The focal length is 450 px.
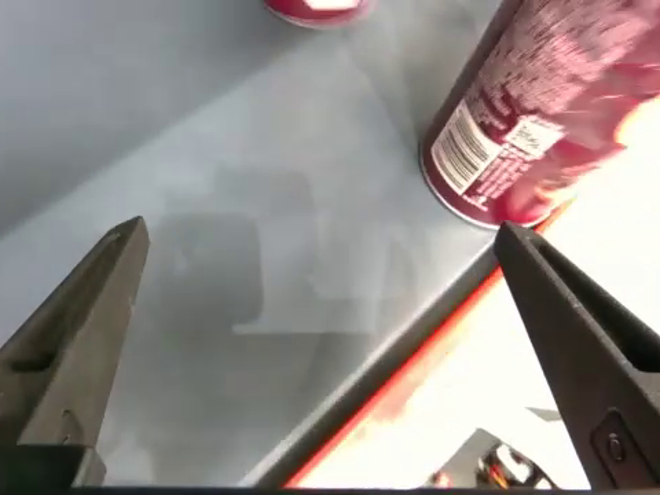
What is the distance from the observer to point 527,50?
12.7cm

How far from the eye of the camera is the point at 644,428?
0.255 ft

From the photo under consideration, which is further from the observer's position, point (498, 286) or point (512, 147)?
point (498, 286)

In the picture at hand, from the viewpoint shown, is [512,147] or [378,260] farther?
[378,260]

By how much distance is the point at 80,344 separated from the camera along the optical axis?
80mm

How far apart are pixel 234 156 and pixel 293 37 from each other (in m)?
0.080

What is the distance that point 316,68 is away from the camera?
0.765 feet

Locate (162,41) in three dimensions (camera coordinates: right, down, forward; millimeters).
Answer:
(-87, -107, 227)

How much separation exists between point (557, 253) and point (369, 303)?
8.7 centimetres

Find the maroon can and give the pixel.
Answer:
(553, 112)

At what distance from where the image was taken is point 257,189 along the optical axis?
7.92 inches

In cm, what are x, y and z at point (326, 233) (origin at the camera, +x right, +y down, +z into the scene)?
(-0.2, -0.6, 19.7)

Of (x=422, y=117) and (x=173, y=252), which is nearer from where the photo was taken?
(x=173, y=252)

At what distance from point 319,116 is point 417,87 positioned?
0.054 meters

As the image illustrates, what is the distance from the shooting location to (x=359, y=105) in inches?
8.93

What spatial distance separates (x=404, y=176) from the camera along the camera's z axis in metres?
0.213

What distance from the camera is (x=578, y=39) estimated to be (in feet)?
0.381

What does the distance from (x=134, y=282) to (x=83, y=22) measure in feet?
0.621
